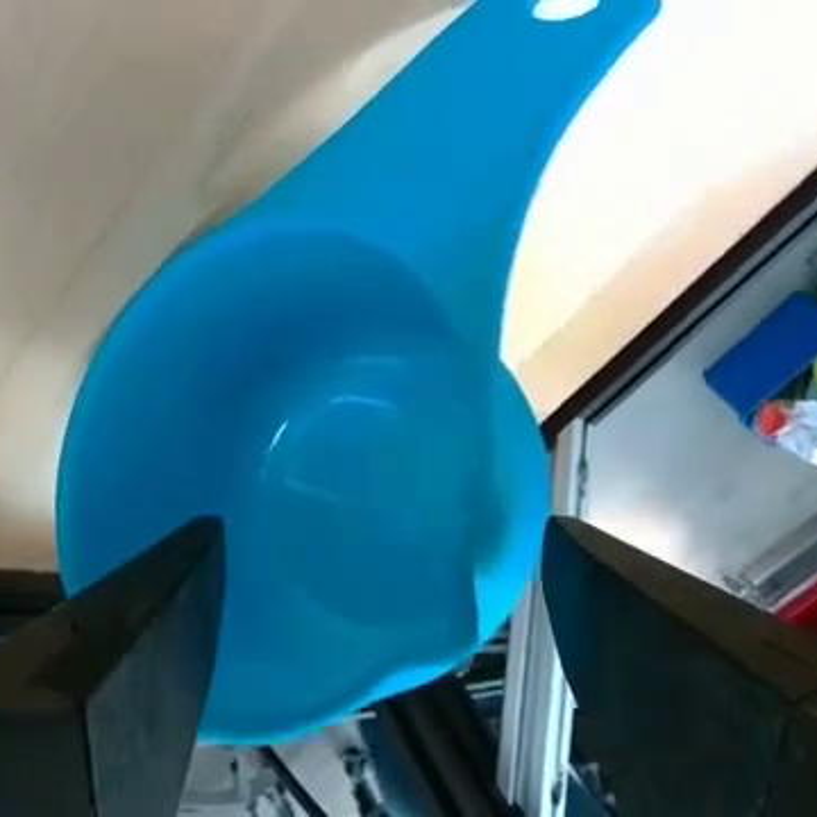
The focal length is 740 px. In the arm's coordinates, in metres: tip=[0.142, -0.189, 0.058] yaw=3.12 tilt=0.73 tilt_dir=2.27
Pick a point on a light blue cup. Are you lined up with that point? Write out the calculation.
Light blue cup: at (298, 405)
Where the gripper would land if lowered vertically: (249, 366)
Error right in the image ≈ 0.005 m
Error up in the image ≈ -0.007 m
Image right, in the arm's axes = (cos(yaw), sin(yaw)) = (cos(3.12), sin(3.12)) = (-1.000, 0.022)
Image up, in the arm's axes = (-sin(yaw), cos(yaw)) = (-0.022, -1.000)
Move = error right × image right + error up × image up = 0.005 × (-1.000, 0.022) + (-0.007) × (-0.022, -1.000) = (-0.005, 0.007) m
Target = tip + move = (0.142, -0.189) + (-0.005, 0.007) = (0.137, -0.182) m
Length of the move = √((-0.005)² + 0.007²) = 0.009 m
Lined up (within 0.02 m)? 0.009 < 0.02, so yes
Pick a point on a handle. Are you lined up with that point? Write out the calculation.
Handle: at (420, 180)
Where the gripper would land if lowered vertically: (249, 366)
Error right in the image ≈ 0.035 m
Error up in the image ≈ 0.026 m
Image right, in the arm's axes = (cos(yaw), sin(yaw)) = (cos(3.12), sin(3.12)) = (-1.000, 0.022)
Image up, in the arm's axes = (-sin(yaw), cos(yaw)) = (-0.022, -1.000)
Move = error right × image right + error up × image up = 0.035 × (-1.000, 0.022) + 0.026 × (-0.022, -1.000) = (-0.036, -0.025) m
Target = tip + move = (0.142, -0.189) + (-0.036, -0.025) = (0.106, -0.214) m
Length of the move = √((-0.036)² + (-0.025)²) = 0.044 m
Lined up (within 0.02 m)? 0.044 ≥ 0.02, so no
